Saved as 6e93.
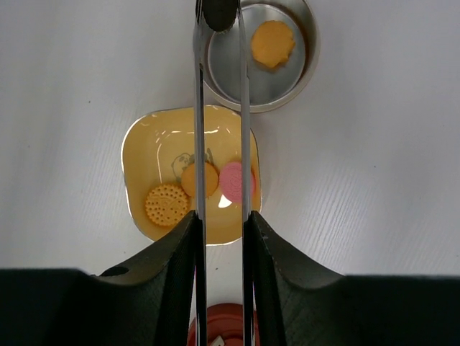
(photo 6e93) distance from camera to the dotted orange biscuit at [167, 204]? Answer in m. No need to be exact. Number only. 0.31
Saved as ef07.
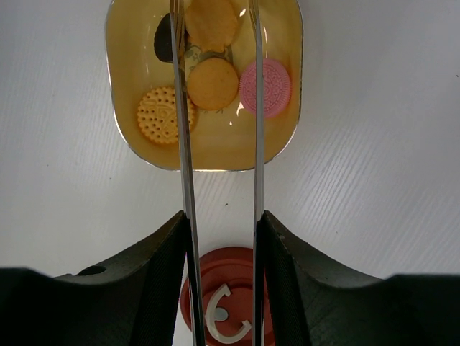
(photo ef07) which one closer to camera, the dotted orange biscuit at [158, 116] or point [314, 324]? point [314, 324]
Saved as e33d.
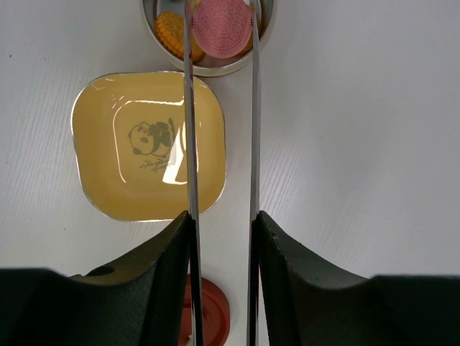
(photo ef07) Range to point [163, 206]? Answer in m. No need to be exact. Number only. 0.28
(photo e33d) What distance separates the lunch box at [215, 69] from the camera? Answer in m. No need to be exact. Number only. 0.25
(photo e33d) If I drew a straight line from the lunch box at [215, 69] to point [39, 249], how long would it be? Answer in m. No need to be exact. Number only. 0.29
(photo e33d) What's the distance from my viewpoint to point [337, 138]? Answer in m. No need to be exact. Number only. 0.31
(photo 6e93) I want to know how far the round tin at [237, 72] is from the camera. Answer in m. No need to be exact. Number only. 0.29
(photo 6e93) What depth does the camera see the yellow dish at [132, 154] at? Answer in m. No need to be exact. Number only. 0.30
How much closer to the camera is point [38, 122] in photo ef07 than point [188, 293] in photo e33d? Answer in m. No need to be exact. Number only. 0.06
